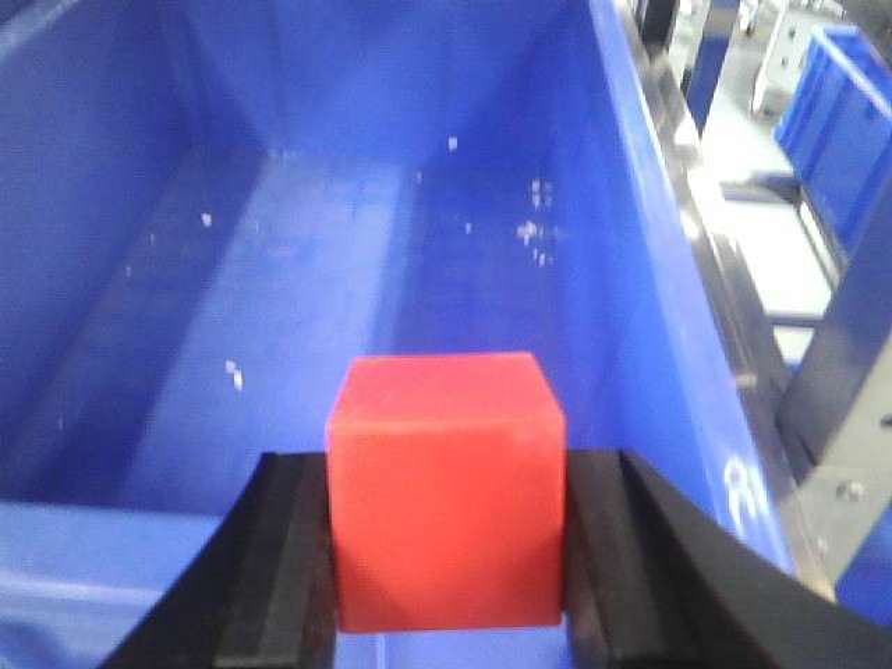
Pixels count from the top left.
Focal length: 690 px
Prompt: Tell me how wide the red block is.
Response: ~0.034 meters

